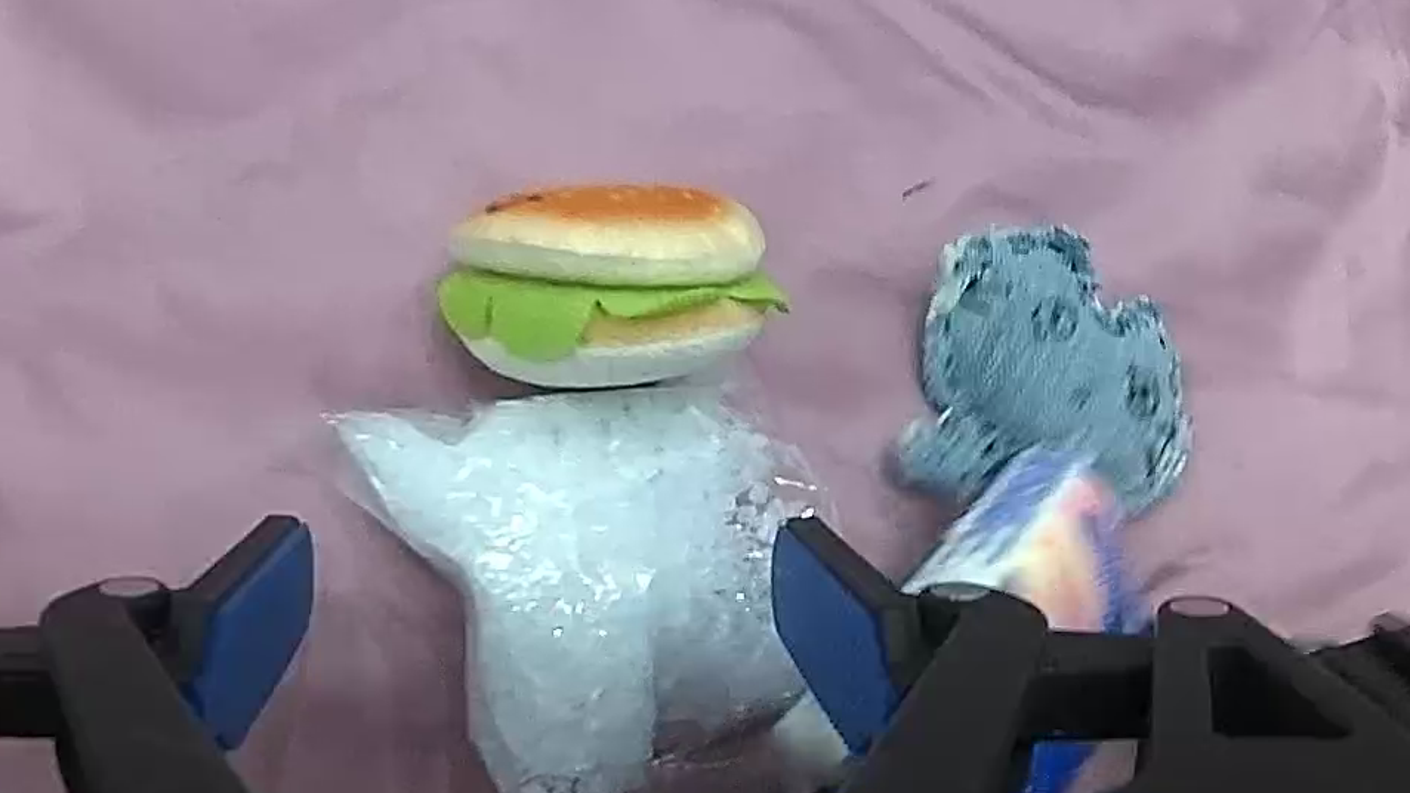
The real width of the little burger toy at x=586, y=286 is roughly 0.032 meters.
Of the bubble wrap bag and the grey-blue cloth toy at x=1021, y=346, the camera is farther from the grey-blue cloth toy.
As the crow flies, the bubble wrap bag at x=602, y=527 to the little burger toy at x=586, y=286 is 0.037 meters.
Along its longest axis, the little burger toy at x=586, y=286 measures 0.055 meters.
